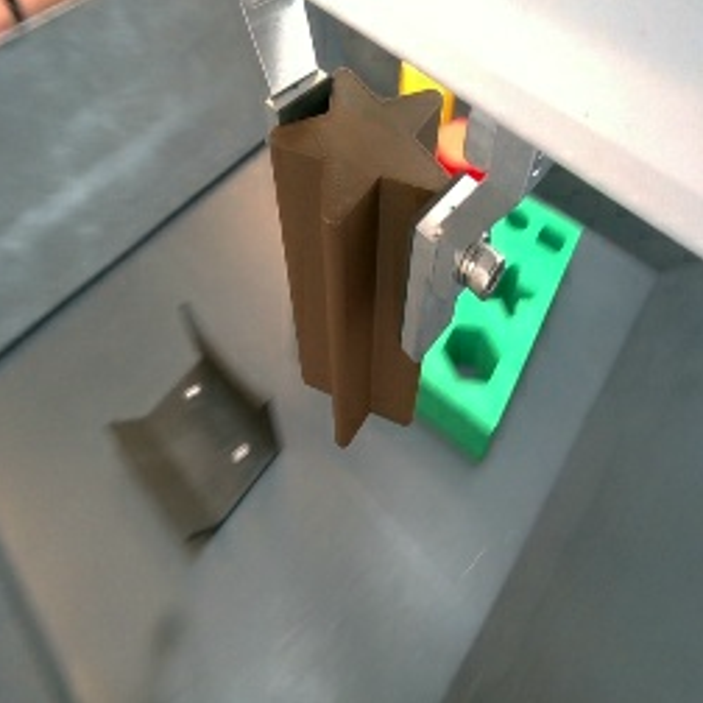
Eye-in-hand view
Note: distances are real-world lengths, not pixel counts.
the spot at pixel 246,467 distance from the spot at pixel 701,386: 40.0 centimetres
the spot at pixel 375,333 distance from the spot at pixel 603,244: 50.1 centimetres
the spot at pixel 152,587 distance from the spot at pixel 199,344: 17.2 centimetres
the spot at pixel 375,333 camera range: 15.4 centimetres
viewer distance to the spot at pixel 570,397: 44.8 centimetres
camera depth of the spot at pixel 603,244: 54.1 centimetres
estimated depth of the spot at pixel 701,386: 37.2 centimetres
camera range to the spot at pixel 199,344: 43.3 centimetres
